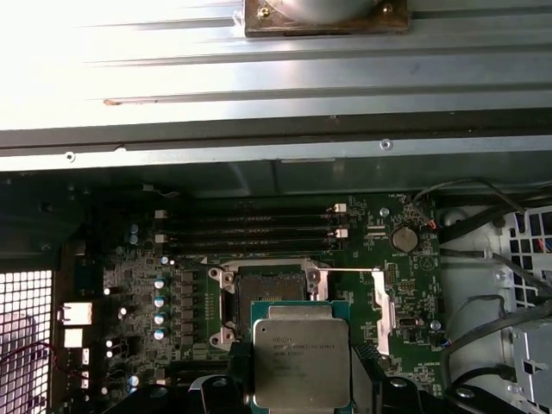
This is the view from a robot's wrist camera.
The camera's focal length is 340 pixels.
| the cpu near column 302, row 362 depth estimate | 5.2 inches |
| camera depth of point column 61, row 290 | 10.4 inches |
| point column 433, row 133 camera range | 5.7 inches |
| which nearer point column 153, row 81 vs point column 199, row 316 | point column 199, row 316 |
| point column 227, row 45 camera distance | 13.1 inches |
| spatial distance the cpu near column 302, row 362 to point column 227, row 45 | 12.0 inches |
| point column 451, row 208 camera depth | 12.0 inches |
